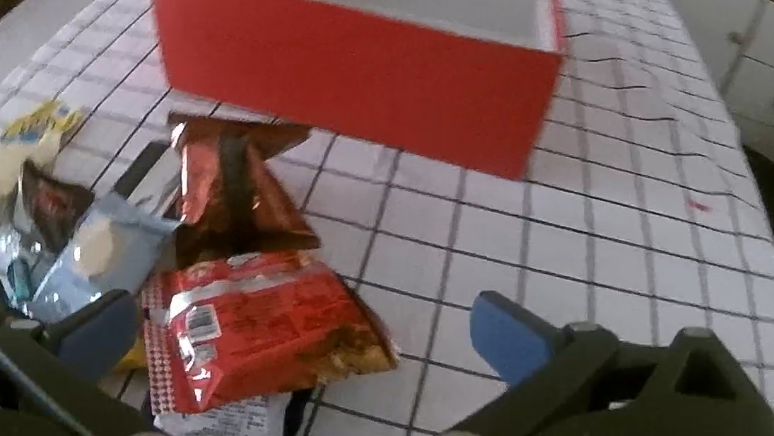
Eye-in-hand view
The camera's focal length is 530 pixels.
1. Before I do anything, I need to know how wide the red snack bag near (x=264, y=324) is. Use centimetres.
9.0 cm or so.
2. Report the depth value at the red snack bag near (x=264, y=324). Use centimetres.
The camera is 22.4 cm from the red snack bag near (x=264, y=324).
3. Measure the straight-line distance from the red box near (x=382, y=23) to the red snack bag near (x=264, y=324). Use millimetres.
It's about 178 mm.
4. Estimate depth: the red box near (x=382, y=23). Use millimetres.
Depth: 294 mm.
